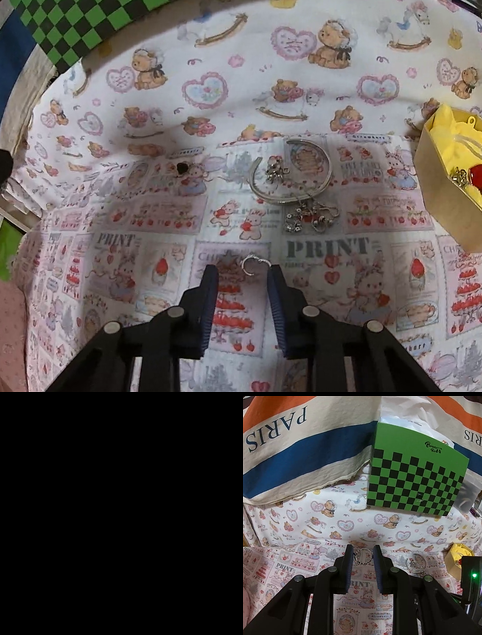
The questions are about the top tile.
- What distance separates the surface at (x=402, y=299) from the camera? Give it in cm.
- Roughly 8.9 centimetres.
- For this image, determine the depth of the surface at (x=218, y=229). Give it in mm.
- About 151 millimetres.
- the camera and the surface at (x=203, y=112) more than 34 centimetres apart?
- no
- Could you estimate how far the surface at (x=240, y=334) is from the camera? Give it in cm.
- 10.8 centimetres, roughly.
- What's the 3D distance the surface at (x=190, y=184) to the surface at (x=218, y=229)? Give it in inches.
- 2.1 inches or so.
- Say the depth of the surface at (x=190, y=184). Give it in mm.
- I'd estimate 183 millimetres.
